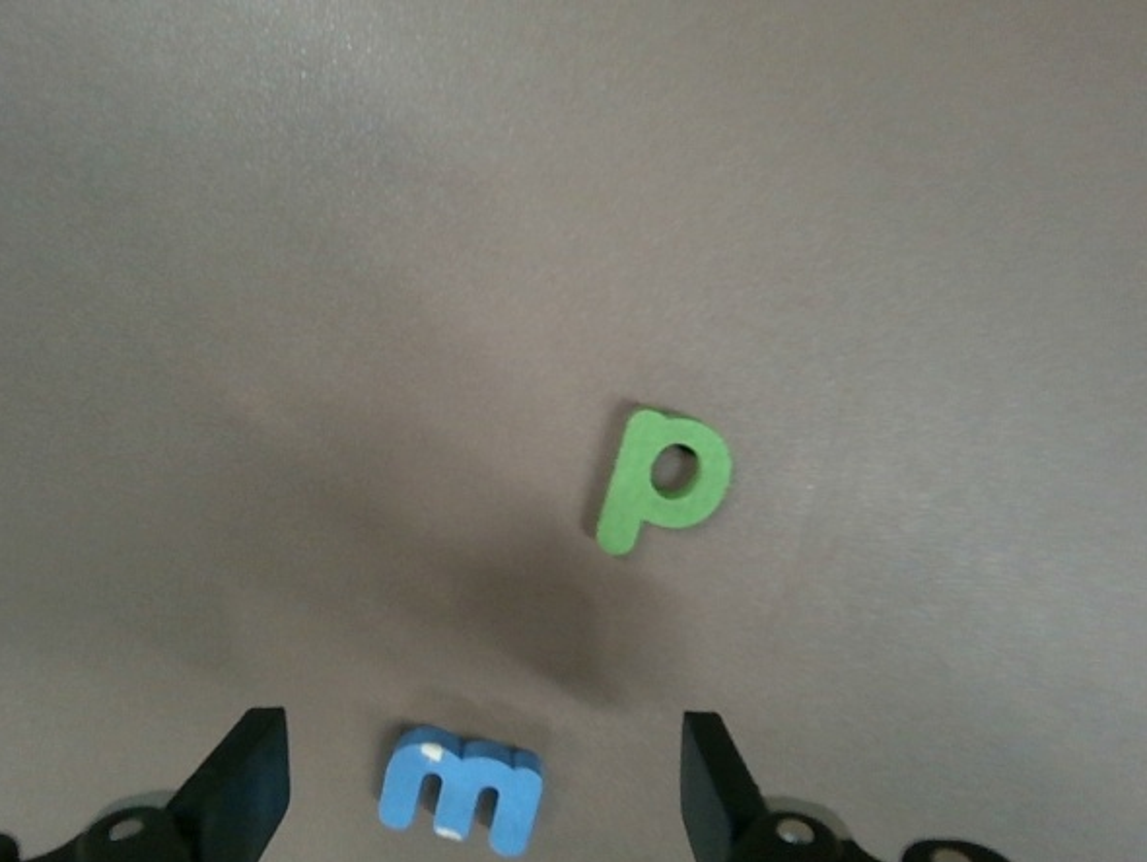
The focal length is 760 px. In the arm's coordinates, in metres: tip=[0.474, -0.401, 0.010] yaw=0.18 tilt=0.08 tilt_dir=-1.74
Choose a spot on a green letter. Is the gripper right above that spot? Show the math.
Green letter: at (634, 501)
Spot straight below the gripper: (489, 726)
Gap right in the image ≈ 0.034 m
Gap up in the image ≈ 0.056 m
Image right, in the arm's axes = (cos(yaw), sin(yaw)) = (cos(0.18), sin(0.18)) = (0.984, 0.179)
Image up, in the arm's axes = (-sin(yaw), cos(yaw)) = (-0.179, 0.984)
Move = gap right · image right + gap up · image up = 0.034 · (0.984, 0.179) + 0.056 · (-0.179, 0.984) = (0.023, 0.061) m
Target = tip + move = (0.474, -0.401) + (0.023, 0.061) = (0.497, -0.340) m
Distance to move = √(0.023² + 0.061²) = 0.065 m
Lined up (within 0.02 m)? 0.065 ≥ 0.02, so no
